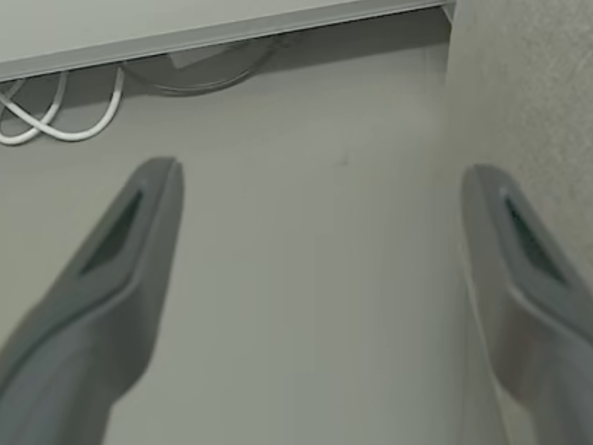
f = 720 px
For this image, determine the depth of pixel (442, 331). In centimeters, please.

49.5 cm.

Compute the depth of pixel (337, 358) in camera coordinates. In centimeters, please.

49.2 cm.

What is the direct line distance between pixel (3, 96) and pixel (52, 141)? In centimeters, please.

7.8 cm.

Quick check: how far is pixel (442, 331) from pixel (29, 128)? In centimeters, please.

43.3 cm.

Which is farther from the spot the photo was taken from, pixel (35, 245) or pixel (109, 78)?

Pixel (109, 78).

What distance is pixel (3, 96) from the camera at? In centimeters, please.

69.2 cm.

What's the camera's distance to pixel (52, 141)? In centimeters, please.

66.8 cm.

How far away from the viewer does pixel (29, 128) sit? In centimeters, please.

68.1 cm.

